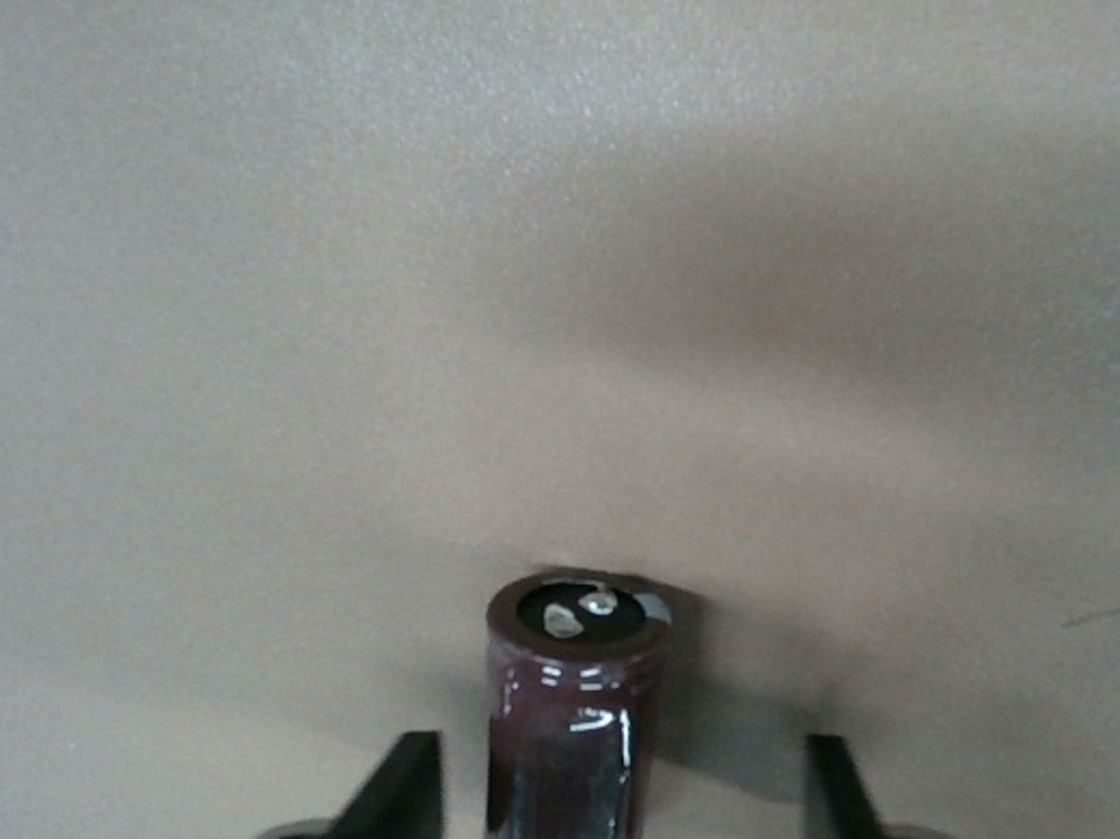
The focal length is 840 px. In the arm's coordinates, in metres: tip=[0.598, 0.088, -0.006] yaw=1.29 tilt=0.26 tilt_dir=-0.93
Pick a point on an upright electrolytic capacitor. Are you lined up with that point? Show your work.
Upright electrolytic capacitor: at (570, 764)
Spot straight below the gripper: (621, 797)
Error right in the picture ≈ -0.001 m
Error up in the picture ≈ 0.027 m
Picture right, in the arm's axes = (cos(yaw), sin(yaw)) = (cos(1.29), sin(1.29)) = (0.277, 0.961)
Picture up, in the arm's axes = (-sin(yaw), cos(yaw)) = (-0.961, 0.277)
Move = error right × picture right + error up × picture up = -0.001 × (0.277, 0.961) + 0.027 × (-0.961, 0.277) = (-0.026, 0.007) m
New position = tip + move = (0.598, 0.088) + (-0.026, 0.007) = (0.572, 0.095) m
Distance to move = √((-0.026)² + 0.007²) = 0.027 m
Lined up (within 0.02 m)? 0.027 ≥ 0.02, so no
